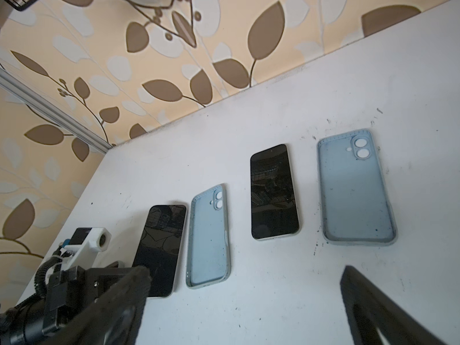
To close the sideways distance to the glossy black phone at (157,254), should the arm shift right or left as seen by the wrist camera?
Left.

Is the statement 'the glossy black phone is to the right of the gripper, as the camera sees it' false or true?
False.

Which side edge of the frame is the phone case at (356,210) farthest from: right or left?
Left.

